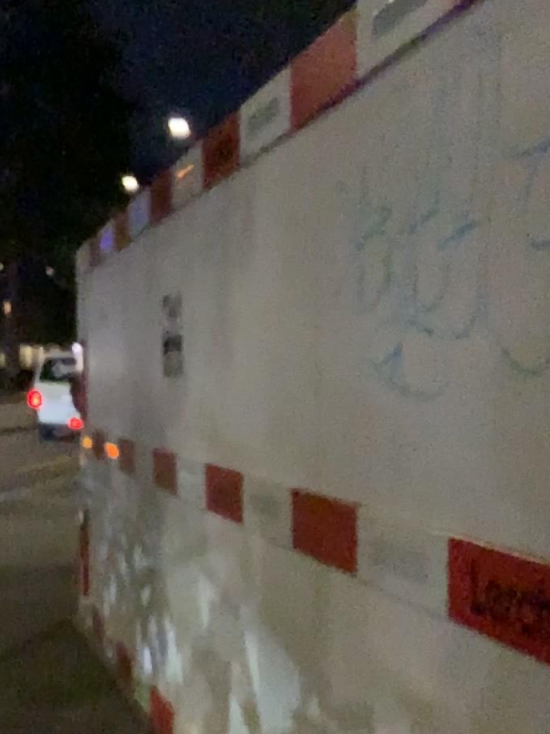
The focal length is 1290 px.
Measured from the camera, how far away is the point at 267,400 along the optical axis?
11.3ft

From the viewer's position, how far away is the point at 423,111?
7.65 ft

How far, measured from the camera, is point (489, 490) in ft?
6.79

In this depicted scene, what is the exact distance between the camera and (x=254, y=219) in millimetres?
3570

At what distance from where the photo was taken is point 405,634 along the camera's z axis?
7.97 feet

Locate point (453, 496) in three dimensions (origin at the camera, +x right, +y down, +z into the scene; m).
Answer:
(0.31, 0.22, 2.21)

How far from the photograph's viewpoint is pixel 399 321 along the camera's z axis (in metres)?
2.47

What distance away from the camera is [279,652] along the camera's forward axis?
10.9 ft

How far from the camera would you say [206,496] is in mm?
4119

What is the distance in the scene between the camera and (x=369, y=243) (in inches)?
104
